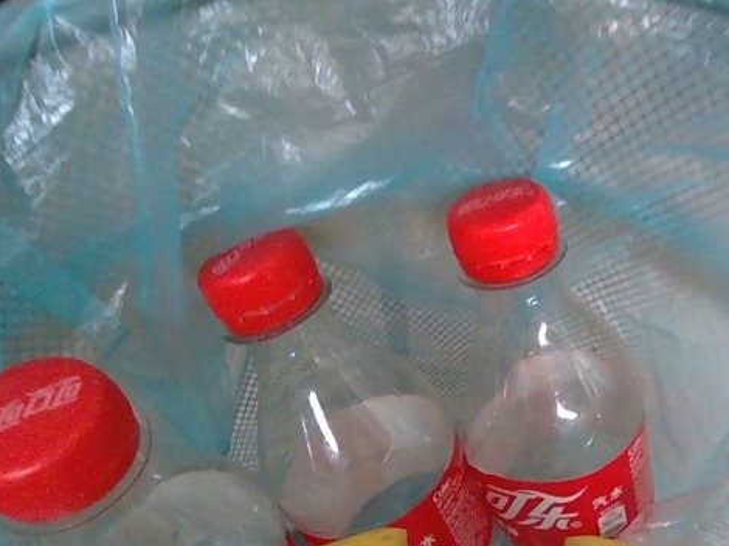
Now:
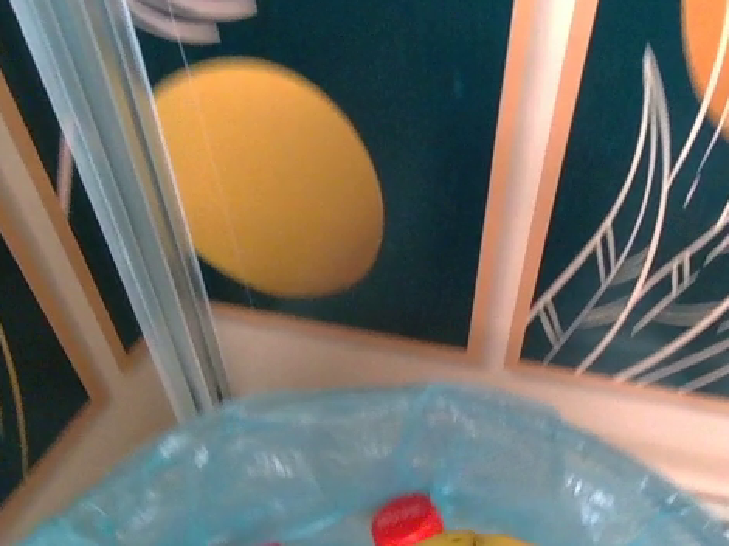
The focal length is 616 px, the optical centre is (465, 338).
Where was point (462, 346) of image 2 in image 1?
hidden
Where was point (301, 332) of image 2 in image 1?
hidden
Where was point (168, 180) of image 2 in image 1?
out of view
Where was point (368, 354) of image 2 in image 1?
hidden
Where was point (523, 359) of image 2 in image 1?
hidden
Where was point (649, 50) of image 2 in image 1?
out of view
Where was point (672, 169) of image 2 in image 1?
out of view
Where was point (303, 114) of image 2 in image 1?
out of view
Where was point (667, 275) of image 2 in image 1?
out of view
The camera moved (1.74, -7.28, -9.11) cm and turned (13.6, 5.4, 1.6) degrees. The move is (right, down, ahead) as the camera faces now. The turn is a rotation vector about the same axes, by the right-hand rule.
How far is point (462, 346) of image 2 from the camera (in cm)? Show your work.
In image 1: hidden, so can't triangulate
Estimated depth ≈ 49.0 cm
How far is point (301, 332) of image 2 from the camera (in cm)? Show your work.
In image 1: hidden, so can't triangulate
Estimated depth ≈ 51.1 cm
